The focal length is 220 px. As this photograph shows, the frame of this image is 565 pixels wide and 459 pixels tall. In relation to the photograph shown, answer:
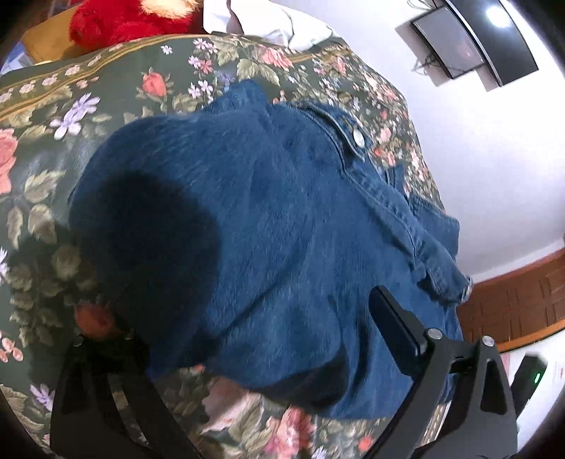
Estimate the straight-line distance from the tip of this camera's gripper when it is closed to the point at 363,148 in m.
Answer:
0.136

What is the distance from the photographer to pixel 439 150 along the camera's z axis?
3.663 feet

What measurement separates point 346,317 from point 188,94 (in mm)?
174

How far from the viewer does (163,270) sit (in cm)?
6.2

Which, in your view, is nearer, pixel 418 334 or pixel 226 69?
pixel 418 334

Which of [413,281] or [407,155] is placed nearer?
[413,281]

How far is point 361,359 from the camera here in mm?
111

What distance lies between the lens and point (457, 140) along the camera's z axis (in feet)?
3.259

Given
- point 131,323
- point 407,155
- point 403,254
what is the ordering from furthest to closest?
point 407,155
point 403,254
point 131,323

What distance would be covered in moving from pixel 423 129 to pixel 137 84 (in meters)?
1.510

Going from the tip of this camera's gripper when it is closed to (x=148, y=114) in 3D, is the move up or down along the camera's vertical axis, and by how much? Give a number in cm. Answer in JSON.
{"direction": "up", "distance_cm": 9.3}

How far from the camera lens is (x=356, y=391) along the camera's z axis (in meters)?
0.097

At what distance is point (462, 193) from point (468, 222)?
317mm

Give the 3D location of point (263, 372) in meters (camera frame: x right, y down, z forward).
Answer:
(-0.009, 0.063, 0.079)

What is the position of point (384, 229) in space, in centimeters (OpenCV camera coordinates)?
(9.4, 0.2, 18.6)

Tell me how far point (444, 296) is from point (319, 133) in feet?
0.858

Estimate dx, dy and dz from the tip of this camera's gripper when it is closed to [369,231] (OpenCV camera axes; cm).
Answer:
(7.2, -3.1, 4.2)

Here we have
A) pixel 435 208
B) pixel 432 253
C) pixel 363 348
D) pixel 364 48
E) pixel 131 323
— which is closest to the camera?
pixel 131 323

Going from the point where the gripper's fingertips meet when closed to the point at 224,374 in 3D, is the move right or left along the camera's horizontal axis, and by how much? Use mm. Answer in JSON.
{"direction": "left", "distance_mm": 25}

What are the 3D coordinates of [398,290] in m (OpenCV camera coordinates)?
(0.104, 0.057, 0.171)

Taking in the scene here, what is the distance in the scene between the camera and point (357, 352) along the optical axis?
0.367 feet

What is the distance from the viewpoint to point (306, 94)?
21.1cm

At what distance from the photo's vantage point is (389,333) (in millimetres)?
83

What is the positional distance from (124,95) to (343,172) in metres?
0.175

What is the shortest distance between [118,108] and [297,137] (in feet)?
0.394

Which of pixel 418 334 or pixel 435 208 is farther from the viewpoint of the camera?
pixel 435 208

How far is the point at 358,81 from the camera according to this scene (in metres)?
0.383
